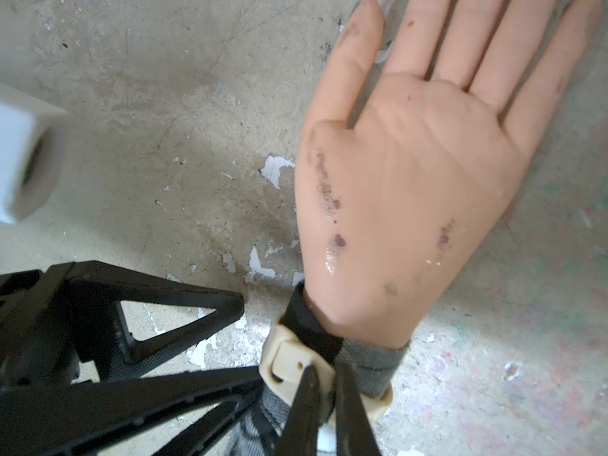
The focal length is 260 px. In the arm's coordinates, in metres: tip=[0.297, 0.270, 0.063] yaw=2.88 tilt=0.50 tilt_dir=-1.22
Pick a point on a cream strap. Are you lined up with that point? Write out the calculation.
Cream strap: at (287, 356)
Spot straight below the gripper: (324, 380)
Error right in the picture ≈ -0.014 m
Error up in the picture ≈ 0.006 m
Picture right, in the arm's axes = (cos(yaw), sin(yaw)) = (cos(2.88), sin(2.88)) = (-0.966, 0.259)
Picture up, in the arm's axes = (-sin(yaw), cos(yaw)) = (-0.259, -0.966)
Move = error right × picture right + error up × picture up = -0.014 × (-0.966, 0.259) + 0.006 × (-0.259, -0.966) = (0.012, -0.009) m
Target = tip + move = (0.297, 0.270) + (0.012, -0.009) = (0.309, 0.261) m
Distance to move = √(0.012² + (-0.009)²) = 0.015 m
Lined up (within 0.02 m)? 0.015 < 0.02, so yes
